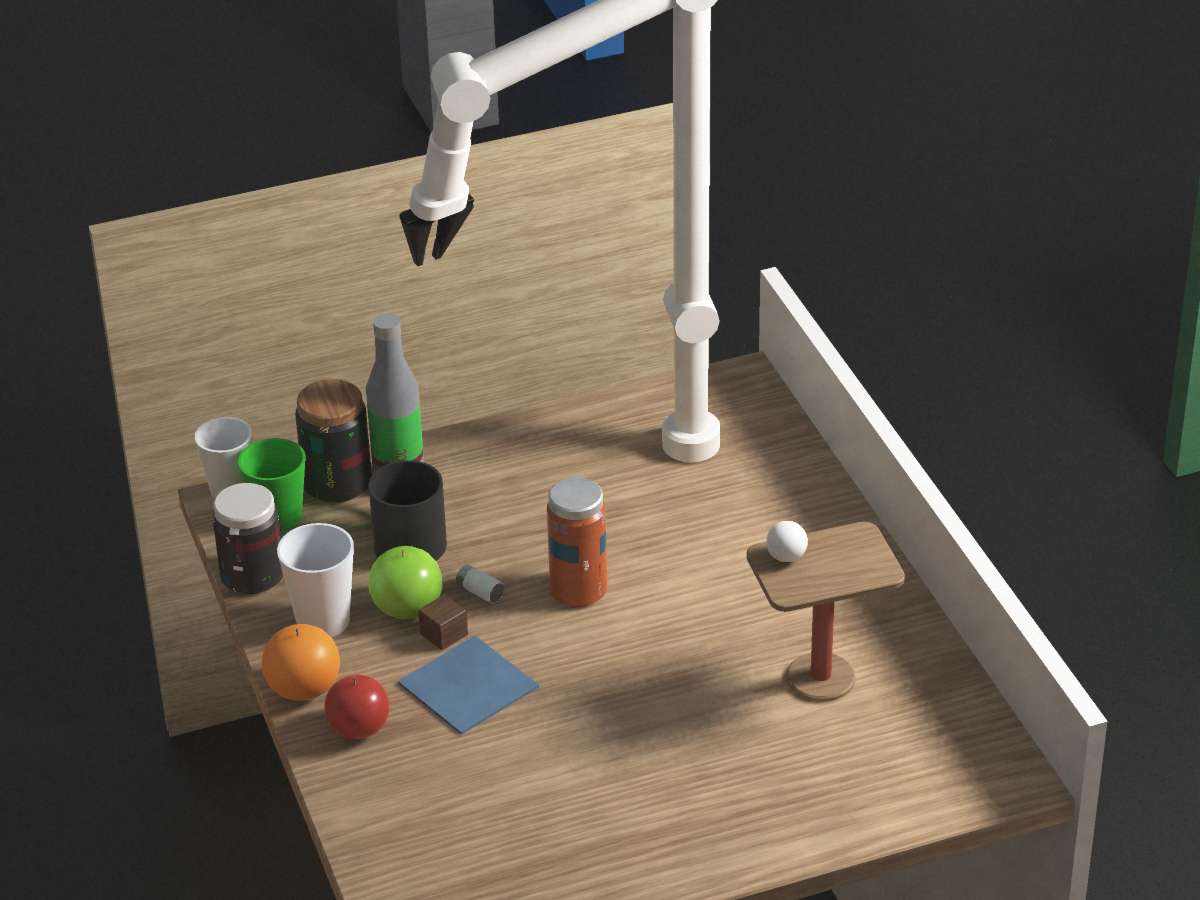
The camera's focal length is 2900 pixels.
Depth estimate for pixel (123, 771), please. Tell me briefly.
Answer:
Roughly 4.02 metres.
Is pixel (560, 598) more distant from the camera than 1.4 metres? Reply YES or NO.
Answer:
YES
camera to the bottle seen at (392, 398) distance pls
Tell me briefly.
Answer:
I'd say 3.28 metres.
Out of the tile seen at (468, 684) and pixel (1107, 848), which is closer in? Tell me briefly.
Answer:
Closer: the tile seen at (468, 684)
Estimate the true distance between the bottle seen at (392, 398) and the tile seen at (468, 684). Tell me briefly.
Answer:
0.37 metres or so.
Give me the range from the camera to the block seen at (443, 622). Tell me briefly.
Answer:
It's roughly 3.14 metres from the lens.
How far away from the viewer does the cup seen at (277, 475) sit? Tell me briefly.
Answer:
About 3.34 metres.
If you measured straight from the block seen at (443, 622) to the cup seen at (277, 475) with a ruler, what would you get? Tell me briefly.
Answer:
Looks like 0.33 metres.
